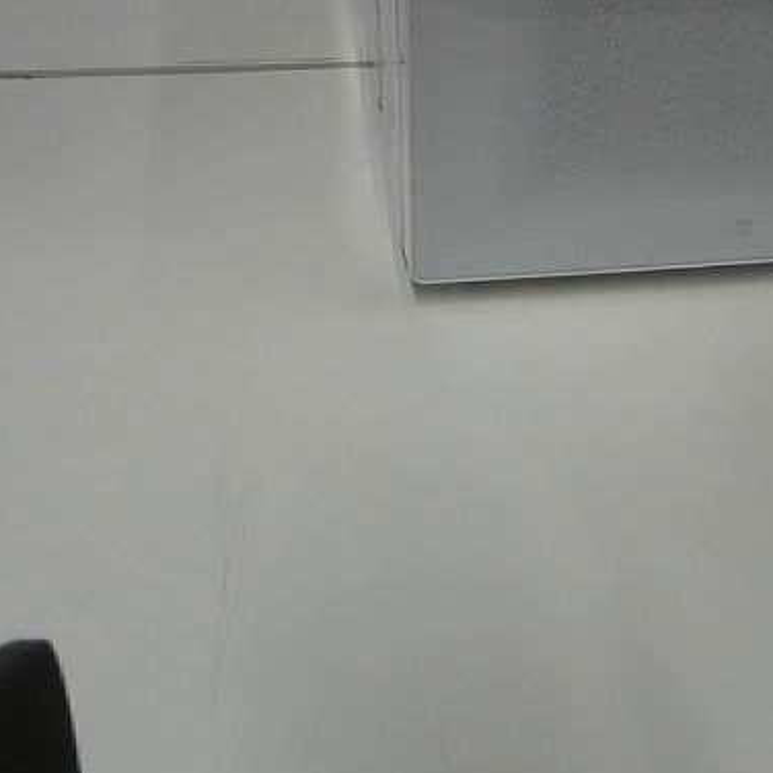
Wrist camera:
fingertips to the microwave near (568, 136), forward component along the gripper's axis only?
1) 582mm
2) 375mm

2

The microwave: lateral and vertical shift needed to align the TCP?
1) 43mm to the right / 40mm down
2) 43mm to the left / 40mm up
3) 43mm to the left / 40mm down
4) 43mm to the right / 40mm up

4

